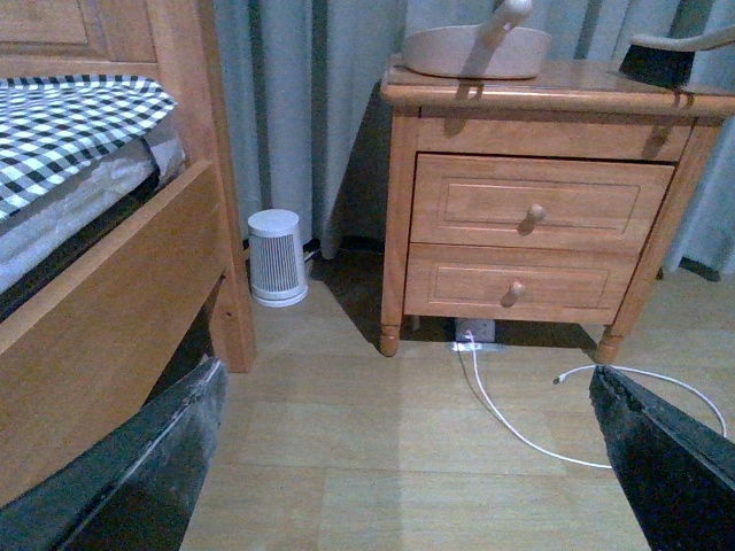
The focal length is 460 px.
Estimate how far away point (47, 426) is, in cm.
32.1
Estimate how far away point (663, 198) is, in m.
0.699
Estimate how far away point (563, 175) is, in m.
0.686
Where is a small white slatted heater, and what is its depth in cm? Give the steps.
Location: (279, 286)
Edges: (268, 211), (282, 306)
Apparent size = √((282 − 268)² + (306 − 211)²) = 96 px
Actual size ≈ 21.1 cm
Distance from the camera = focal length × actual size / apparent size = 460 × 21.1 / 96 = 101.1 cm
